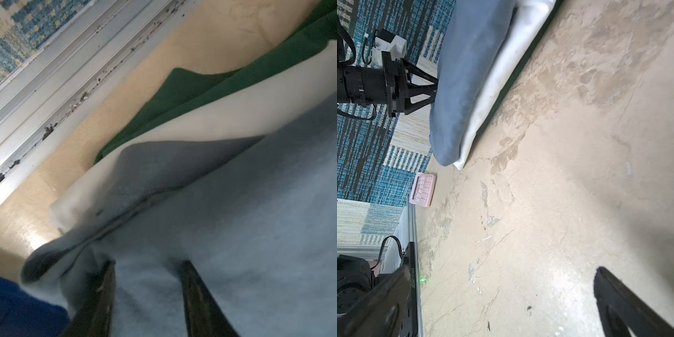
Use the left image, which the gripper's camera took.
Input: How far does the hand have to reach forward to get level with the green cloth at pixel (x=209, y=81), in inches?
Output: 3.6 inches.
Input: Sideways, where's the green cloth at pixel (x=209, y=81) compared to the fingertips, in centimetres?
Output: Right 4.9 centimetres.
